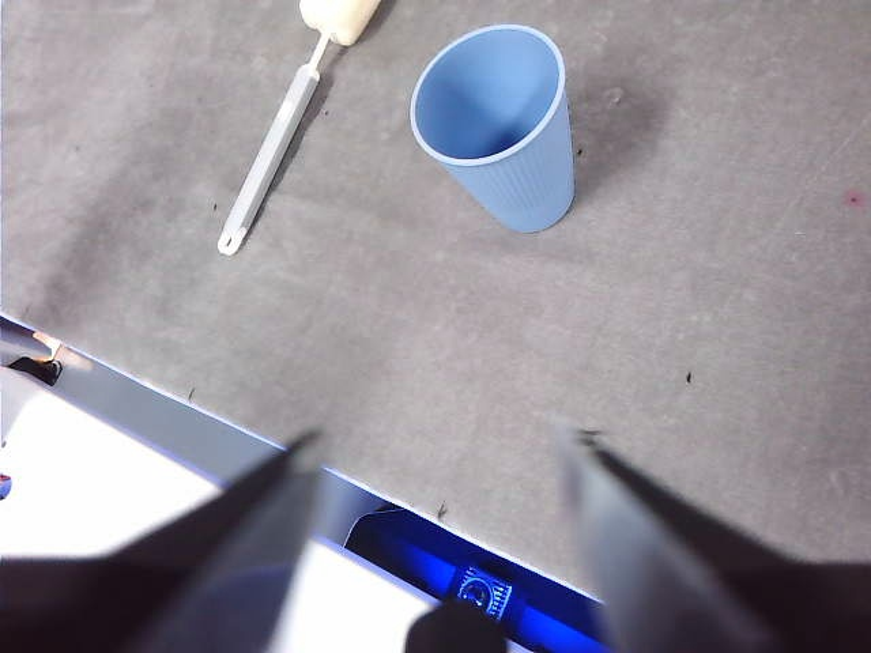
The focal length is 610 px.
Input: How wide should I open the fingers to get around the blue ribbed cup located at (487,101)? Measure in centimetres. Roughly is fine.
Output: 8 centimetres
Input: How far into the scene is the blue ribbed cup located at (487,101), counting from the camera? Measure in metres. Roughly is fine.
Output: Close to 0.37 metres.
